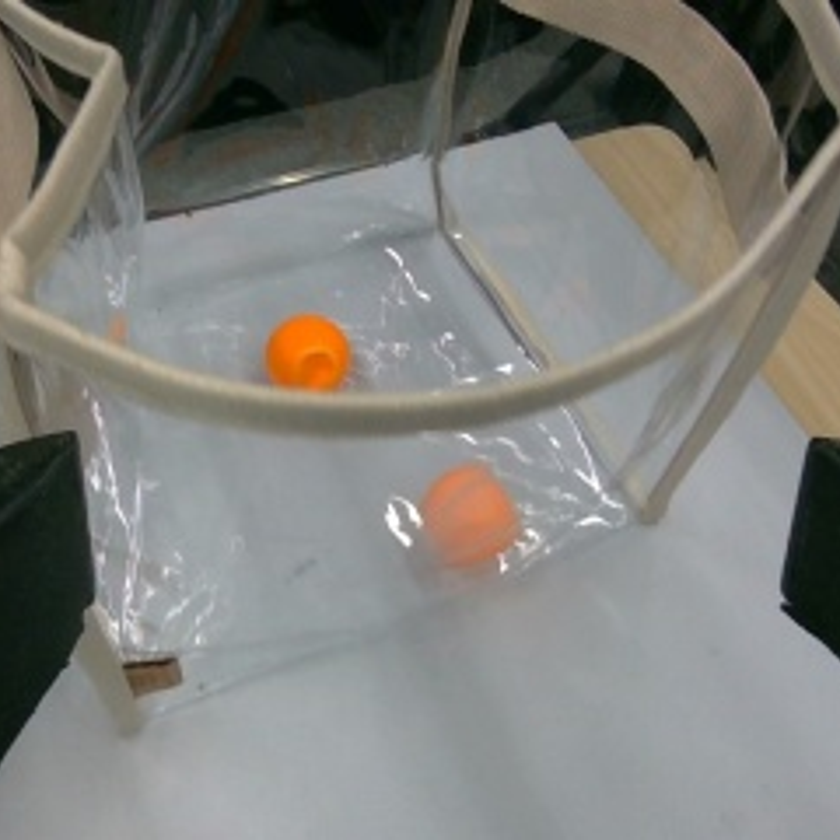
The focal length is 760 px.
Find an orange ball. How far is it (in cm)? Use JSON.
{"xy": [309, 355], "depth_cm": 34.7}
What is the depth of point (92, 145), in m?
0.17
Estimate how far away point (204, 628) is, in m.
0.31
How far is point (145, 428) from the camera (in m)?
0.36
